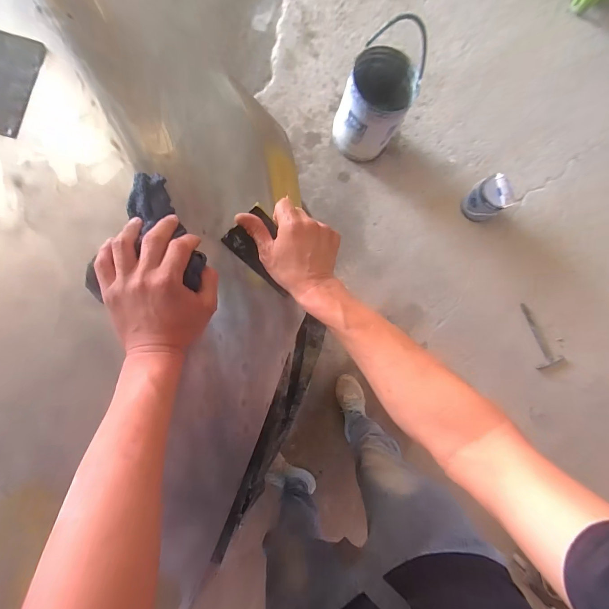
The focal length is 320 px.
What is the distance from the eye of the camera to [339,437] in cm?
139.4

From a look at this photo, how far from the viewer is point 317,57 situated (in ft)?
5.45

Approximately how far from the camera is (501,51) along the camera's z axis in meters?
1.84

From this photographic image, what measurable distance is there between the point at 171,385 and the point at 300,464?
1.27m

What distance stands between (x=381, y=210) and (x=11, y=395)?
5.102ft

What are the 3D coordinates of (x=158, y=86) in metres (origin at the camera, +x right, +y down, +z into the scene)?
(-0.191, -0.284, 0.418)

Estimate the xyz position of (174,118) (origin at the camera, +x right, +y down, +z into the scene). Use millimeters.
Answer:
(-170, -242, 417)

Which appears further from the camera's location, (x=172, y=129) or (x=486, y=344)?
(x=486, y=344)

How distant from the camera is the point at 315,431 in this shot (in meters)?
1.43

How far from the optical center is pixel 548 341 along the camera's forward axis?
66.03 inches

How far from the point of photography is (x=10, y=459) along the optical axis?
1.038ft

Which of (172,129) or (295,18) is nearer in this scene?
(172,129)

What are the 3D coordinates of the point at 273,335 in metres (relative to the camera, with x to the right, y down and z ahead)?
(-0.043, 0.043, 0.438)

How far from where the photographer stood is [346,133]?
1.44 m

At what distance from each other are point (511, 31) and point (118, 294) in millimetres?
2585

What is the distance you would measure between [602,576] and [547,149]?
222.5cm

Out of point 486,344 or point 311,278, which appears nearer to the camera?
point 311,278

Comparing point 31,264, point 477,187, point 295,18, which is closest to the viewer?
point 31,264

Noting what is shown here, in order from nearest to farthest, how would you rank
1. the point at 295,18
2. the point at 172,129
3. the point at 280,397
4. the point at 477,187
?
the point at 172,129 < the point at 280,397 < the point at 477,187 < the point at 295,18

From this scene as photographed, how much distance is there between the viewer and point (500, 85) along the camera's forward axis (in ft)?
5.98

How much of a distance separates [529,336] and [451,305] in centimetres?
45.3

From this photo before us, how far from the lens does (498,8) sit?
6.172 ft

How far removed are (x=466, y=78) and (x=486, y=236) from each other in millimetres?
939
